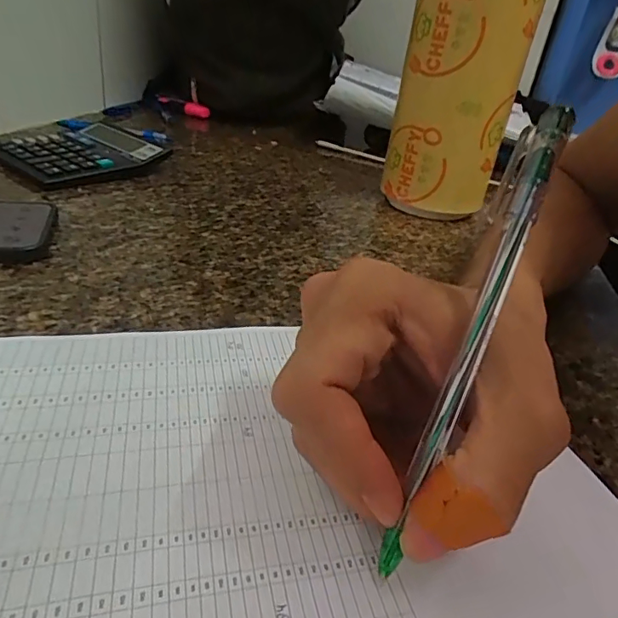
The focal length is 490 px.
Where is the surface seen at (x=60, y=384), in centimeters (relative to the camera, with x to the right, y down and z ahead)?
(-10.1, 3.1, 20.0)

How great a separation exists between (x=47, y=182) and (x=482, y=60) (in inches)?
14.63

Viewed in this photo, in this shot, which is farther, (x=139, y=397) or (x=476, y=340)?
(x=139, y=397)

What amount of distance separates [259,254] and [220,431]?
0.623 feet

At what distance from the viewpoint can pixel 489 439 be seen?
13.2 cm

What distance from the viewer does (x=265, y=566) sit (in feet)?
0.476

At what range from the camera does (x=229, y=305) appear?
0.954 ft

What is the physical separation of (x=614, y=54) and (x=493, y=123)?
510mm

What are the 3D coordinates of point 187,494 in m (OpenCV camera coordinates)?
(-0.040, 0.061, 0.162)

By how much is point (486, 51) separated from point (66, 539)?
0.431 metres

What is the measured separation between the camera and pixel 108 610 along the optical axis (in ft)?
0.424

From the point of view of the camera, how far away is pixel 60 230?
0.351 meters

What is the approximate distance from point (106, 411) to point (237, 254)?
181 mm

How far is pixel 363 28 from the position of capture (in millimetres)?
817

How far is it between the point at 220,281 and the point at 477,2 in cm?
29.6

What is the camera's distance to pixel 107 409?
0.192 m

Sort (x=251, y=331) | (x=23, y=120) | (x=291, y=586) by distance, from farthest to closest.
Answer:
1. (x=23, y=120)
2. (x=251, y=331)
3. (x=291, y=586)

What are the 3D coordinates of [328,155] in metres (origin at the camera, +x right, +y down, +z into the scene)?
(0.025, -0.204, 0.654)

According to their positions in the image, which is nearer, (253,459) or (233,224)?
(253,459)

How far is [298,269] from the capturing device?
1.129 feet

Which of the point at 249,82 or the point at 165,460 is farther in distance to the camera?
the point at 249,82

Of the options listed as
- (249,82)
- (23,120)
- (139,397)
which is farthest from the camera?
(23,120)

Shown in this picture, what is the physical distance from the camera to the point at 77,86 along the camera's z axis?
0.972 metres
